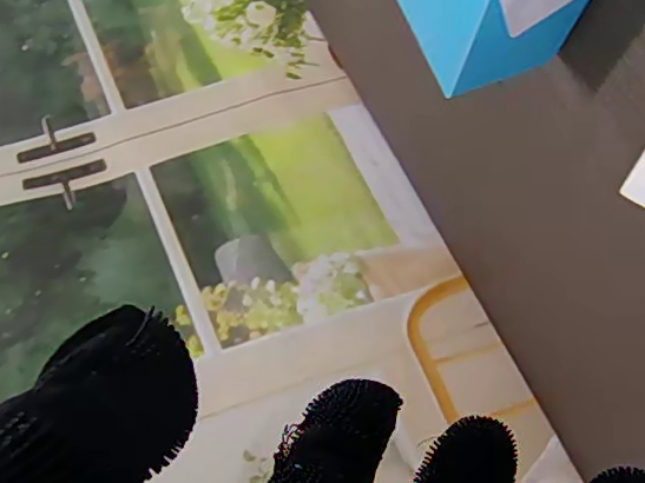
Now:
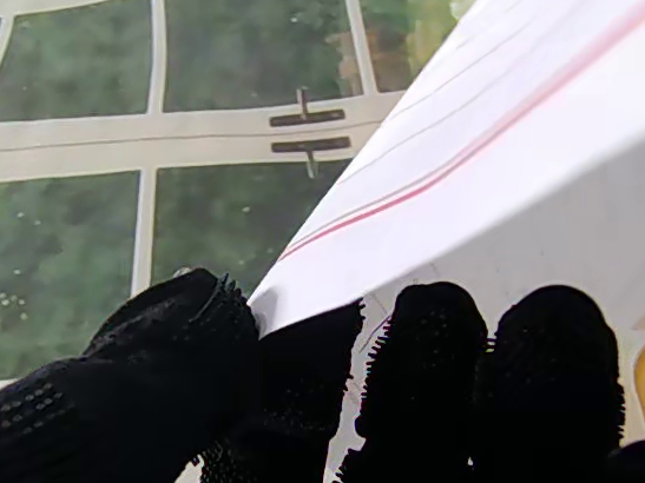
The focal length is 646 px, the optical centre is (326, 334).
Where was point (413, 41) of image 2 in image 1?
[152, 51]
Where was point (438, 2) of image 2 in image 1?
[169, 9]
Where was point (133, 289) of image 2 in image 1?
out of view
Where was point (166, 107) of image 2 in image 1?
out of view
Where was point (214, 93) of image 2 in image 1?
out of view
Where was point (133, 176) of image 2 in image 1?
out of view
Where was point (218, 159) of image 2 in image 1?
out of view
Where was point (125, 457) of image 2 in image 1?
on the gripper
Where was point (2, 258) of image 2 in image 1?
out of view
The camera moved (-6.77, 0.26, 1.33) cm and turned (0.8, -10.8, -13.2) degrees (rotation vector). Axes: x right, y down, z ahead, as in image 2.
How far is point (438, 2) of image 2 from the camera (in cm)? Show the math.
In image 1: (169, 9)
Lens distortion: small
With the camera's turn undone = (169, 9) rotated by (-0.8, 10.8, 13.2) degrees = (368, 13)
Disparity in x = 368 - 438 = -70 px
Pixels from centre = 368 - 326 = 42 px
Depth = (focal length × move right - pixels from centre × move ahead) / disparity = (646 × (-6.77) - 42 × 1.33) / (-70) = (-4373.42 - 55.86) / (-70) = -4429.28 / (-70) = 63.3 cm
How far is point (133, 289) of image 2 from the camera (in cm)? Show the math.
In image 1: out of view, so can't triangulate
Depth by eye ≈ 48.8 cm
